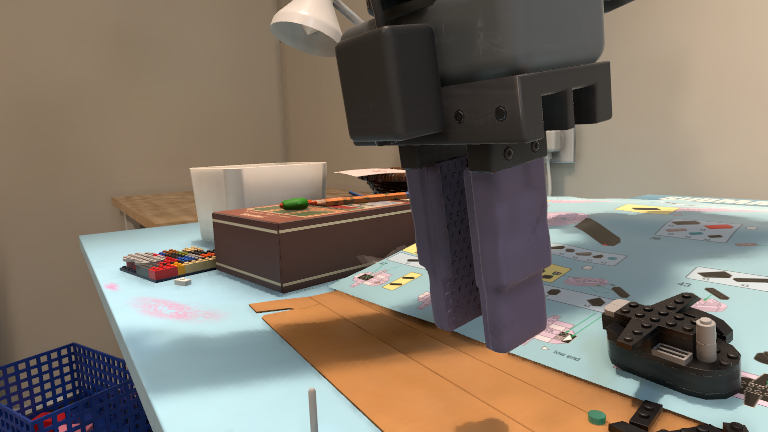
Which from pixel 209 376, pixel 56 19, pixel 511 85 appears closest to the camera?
pixel 511 85

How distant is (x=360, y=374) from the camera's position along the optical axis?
0.284 m

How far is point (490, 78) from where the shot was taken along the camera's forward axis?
0.154 metres

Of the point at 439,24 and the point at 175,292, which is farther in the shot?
the point at 175,292

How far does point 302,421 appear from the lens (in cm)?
24.1

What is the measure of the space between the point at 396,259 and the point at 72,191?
1.501m

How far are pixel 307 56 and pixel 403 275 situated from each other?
1464mm

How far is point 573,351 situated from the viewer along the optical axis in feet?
0.957

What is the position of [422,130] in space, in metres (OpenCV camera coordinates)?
(0.013, -0.028, 0.164)

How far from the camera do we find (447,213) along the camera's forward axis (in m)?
0.211

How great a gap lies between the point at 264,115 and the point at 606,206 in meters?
1.608

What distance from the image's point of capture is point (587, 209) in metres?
0.531

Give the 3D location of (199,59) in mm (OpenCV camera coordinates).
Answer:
(-659, -559, 1776)

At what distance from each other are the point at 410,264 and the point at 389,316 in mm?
105

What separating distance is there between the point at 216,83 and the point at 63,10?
1.623ft

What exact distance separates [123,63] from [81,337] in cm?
91.9

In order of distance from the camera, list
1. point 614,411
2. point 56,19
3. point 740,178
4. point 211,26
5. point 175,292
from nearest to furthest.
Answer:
point 614,411 < point 175,292 < point 740,178 < point 56,19 < point 211,26

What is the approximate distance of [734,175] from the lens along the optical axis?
2.304 feet

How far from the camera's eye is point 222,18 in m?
1.807

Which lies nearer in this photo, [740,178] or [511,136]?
[511,136]

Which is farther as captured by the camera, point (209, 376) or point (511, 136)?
point (209, 376)

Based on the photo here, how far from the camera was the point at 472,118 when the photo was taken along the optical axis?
16.1 centimetres

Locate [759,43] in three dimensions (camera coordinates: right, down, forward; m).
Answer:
(0.500, -0.229, 0.662)
